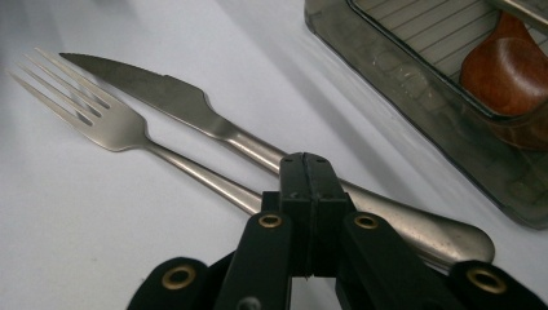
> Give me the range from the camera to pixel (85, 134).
Approx. 0.138 metres
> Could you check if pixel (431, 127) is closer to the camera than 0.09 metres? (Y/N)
N
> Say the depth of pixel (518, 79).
Approx. 0.117 metres
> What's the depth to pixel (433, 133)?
Approx. 0.117 metres
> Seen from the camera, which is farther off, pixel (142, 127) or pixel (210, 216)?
Pixel (142, 127)
